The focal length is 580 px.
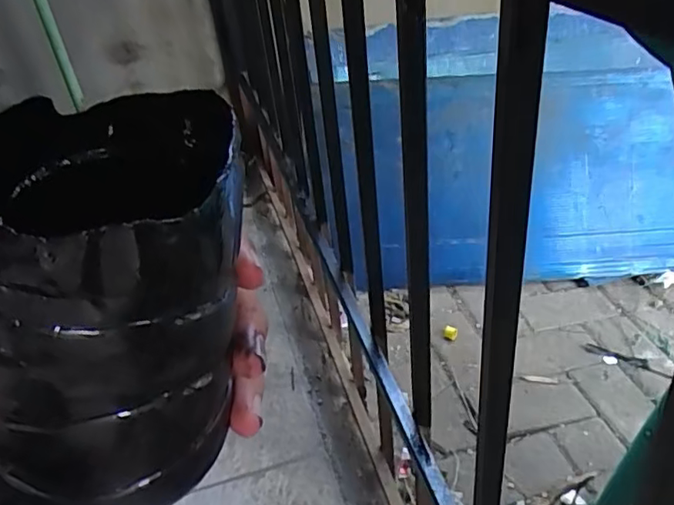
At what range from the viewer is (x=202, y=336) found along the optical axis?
0.178 m

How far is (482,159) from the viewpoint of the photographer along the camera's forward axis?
117.9 cm

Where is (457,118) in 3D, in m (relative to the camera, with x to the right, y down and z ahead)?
(0.249, -0.274, 1.173)

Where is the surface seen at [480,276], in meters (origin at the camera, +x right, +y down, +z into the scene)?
(0.305, 0.051, 1.227)

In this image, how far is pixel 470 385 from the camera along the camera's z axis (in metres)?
1.035

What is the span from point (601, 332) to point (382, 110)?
62.5 centimetres

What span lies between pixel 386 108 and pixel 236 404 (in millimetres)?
1017

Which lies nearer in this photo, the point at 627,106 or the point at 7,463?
the point at 7,463

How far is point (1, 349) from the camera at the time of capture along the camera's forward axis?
15.1 centimetres

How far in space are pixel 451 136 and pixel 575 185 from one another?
1.147 ft

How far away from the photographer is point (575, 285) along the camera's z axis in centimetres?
126.2

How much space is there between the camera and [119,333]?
157 mm

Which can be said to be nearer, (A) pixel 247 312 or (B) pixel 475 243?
(A) pixel 247 312

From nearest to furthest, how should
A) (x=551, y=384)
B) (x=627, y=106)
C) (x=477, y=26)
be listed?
(x=551, y=384), (x=627, y=106), (x=477, y=26)

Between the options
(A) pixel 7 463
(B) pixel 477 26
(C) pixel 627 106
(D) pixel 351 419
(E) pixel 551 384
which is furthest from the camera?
(B) pixel 477 26

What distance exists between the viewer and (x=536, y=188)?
1359mm

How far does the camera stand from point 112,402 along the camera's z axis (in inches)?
6.50

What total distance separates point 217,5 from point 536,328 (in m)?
0.912

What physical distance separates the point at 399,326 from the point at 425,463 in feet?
2.256

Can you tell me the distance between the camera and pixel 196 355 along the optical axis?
17.7 cm

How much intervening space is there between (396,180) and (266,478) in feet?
2.111

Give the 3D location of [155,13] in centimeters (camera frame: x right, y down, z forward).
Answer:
(-35.7, -47.1, 113.0)

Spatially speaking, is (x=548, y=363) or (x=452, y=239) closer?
(x=548, y=363)
